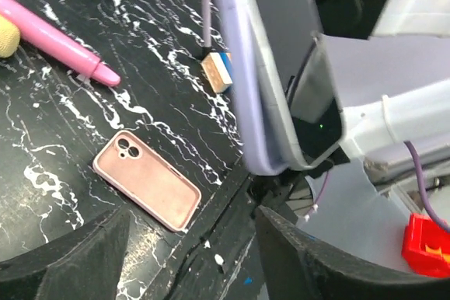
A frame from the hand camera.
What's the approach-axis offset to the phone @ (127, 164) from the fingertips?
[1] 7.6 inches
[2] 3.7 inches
[1] 7.6 inches

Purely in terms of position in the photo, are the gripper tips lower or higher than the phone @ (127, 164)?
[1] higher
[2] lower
[2] lower

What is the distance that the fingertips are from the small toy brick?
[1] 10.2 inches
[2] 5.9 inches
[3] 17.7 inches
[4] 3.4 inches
[3] 17.7 inches

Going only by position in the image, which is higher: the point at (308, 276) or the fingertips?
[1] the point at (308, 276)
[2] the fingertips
[2] the fingertips

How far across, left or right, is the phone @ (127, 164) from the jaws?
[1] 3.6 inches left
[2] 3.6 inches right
[1] 3.6 inches left

